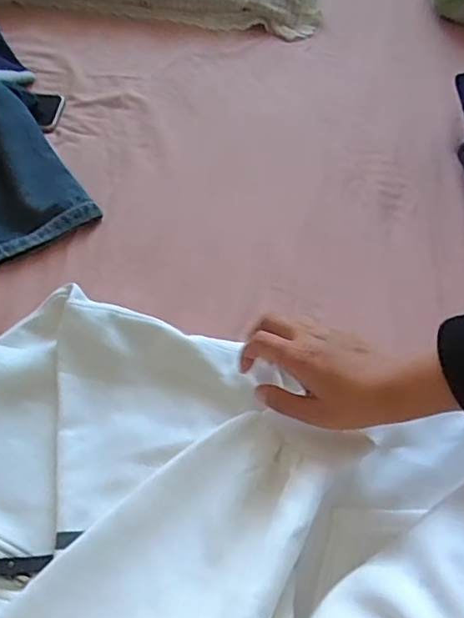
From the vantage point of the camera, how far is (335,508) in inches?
18.28

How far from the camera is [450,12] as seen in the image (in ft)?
3.130

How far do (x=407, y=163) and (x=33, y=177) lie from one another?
482mm

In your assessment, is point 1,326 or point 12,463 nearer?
point 12,463

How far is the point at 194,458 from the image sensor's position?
46.8cm

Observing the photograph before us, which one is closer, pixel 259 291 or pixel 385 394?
pixel 385 394

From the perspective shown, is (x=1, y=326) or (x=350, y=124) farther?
(x=350, y=124)

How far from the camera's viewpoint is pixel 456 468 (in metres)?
0.476

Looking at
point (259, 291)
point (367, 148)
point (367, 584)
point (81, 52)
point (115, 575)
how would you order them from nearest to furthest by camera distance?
point (367, 584)
point (115, 575)
point (259, 291)
point (367, 148)
point (81, 52)

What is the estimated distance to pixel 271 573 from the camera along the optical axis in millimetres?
365

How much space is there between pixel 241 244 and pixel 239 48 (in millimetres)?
413

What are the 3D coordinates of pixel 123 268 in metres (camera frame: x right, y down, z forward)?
(-0.122, -0.046, 0.602)

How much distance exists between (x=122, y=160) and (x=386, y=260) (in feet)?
1.164

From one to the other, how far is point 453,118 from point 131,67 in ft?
1.577

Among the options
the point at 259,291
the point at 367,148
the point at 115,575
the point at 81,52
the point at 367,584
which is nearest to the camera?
the point at 367,584

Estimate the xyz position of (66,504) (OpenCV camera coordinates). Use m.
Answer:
(-0.132, 0.155, 0.437)

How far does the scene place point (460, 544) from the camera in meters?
0.360

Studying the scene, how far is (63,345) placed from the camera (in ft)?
1.654

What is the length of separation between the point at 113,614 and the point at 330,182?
53.4cm

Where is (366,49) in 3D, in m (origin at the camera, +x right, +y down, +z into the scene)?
(0.235, -0.454, 0.944)

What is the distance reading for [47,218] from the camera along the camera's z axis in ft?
2.004

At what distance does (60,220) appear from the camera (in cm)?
60.7

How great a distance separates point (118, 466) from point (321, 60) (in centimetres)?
69.9
